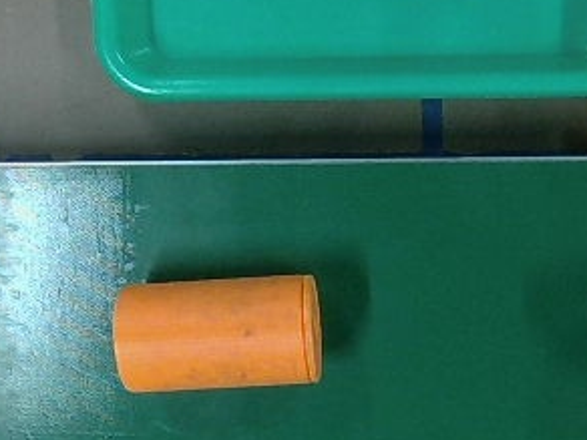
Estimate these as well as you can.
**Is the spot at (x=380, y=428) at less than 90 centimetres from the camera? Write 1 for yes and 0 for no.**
1

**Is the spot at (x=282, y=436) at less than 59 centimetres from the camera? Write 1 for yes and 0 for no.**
1

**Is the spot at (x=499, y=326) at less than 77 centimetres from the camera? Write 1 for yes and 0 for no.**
1

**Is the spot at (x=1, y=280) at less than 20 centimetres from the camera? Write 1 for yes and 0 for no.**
0

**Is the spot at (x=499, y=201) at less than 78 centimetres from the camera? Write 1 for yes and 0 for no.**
1

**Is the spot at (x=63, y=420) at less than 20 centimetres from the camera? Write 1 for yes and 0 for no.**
0

